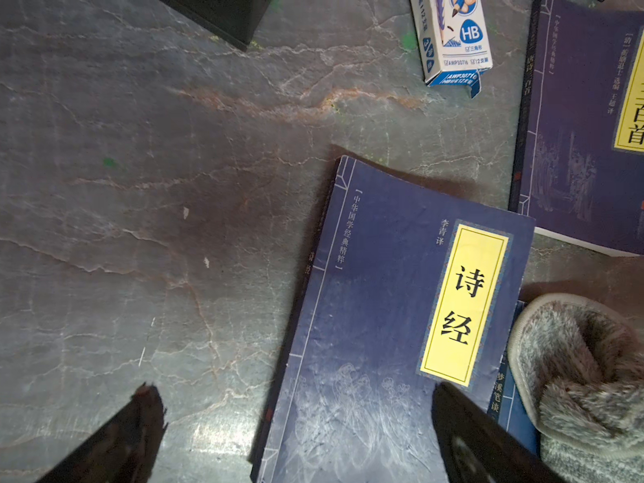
Query: Straight-line from the fingertips, is the cloth seen at x=595, y=381 further than 0.4 m away? Write 1 for yes and 0 for no.
Result: 0
Query: The pencil box seen at x=456, y=37 fixed: must the gripper move left to align with it? Write 1 for yes and 0 for no.
Result: 0
Query: Across the image, toward the book seen at x=375, y=339, which way does the cloth seen at x=595, y=381 need to go? Left or right?
Result: Left
Query: Moving forward 0.1 m, would the gripper's fingertips stop short of the pencil box seen at x=456, y=37? Write 1 for yes and 0 for no.
Result: 1
Query: which way does the book seen at x=375, y=339 move in the image to get to the pencil box seen at x=456, y=37, up or down?
Result: Up
